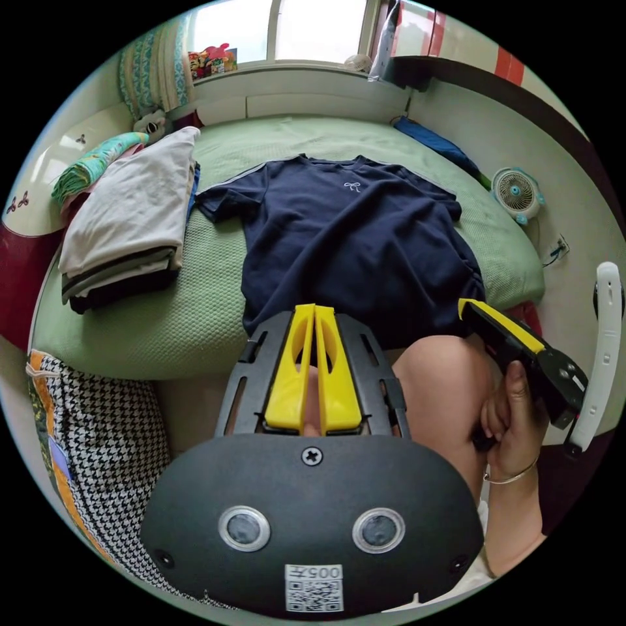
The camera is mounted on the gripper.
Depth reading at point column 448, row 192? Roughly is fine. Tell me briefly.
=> About 0.38 m from the camera.
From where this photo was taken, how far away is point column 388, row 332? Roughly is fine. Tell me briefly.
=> About 0.27 m from the camera.
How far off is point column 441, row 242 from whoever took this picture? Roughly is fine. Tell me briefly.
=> That's 0.29 m.
